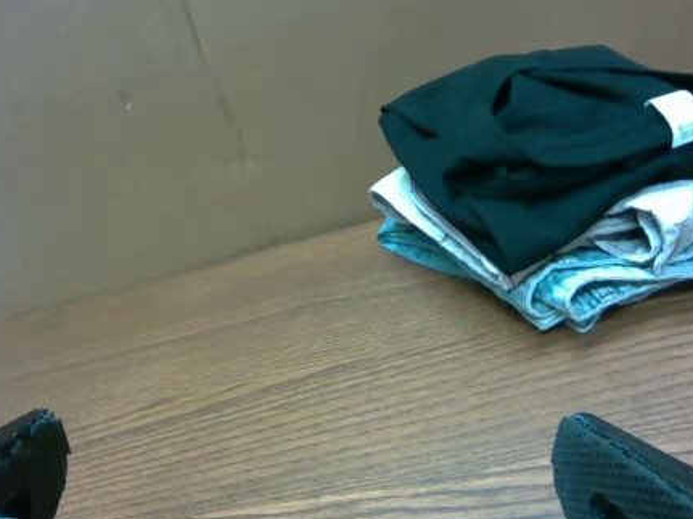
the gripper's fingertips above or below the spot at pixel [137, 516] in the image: Above.
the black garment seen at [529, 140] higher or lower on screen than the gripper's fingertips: Higher.
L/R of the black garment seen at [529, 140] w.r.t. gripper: Right.
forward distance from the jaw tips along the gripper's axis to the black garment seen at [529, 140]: 261 millimetres.
